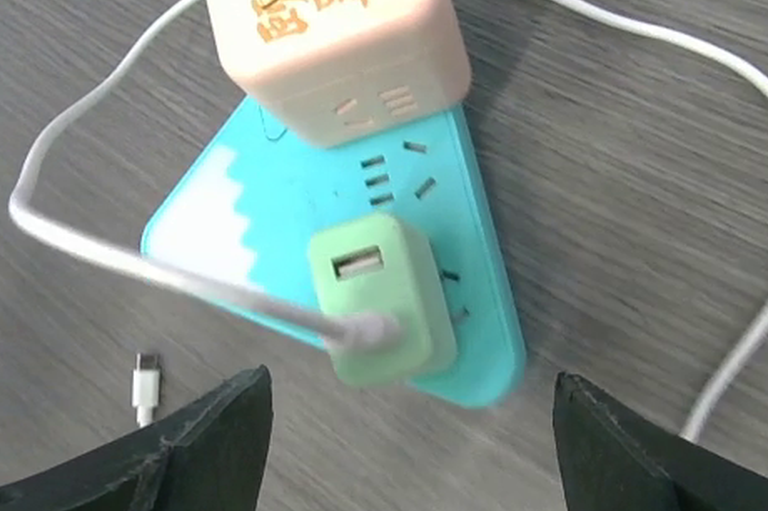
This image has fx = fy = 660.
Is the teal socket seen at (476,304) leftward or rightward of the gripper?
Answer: right
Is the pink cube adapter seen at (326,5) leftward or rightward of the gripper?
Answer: left
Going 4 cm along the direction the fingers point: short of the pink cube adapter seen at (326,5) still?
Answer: yes
